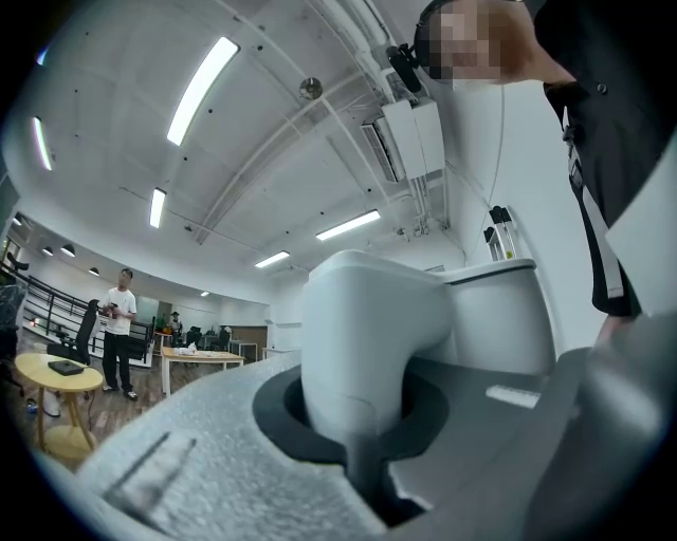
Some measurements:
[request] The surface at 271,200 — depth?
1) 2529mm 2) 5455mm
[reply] 1
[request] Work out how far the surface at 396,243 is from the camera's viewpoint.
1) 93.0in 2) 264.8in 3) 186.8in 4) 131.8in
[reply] 4
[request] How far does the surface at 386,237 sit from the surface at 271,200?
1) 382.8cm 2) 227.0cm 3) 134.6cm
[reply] 2
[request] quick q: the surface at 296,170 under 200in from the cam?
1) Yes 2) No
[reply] 1
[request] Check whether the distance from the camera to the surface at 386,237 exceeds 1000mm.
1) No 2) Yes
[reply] 2
